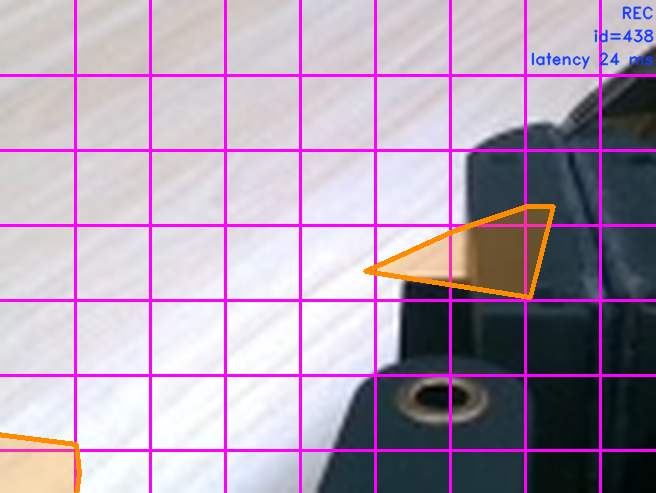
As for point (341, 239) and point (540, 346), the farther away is point (341, 239).
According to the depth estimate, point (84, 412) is 34.3 centimetres from the camera.
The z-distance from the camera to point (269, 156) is 41.2 centimetres.
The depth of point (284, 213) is 39.6 centimetres.
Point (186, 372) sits 35.3 centimetres from the camera.
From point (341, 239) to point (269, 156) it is 4.6 centimetres.
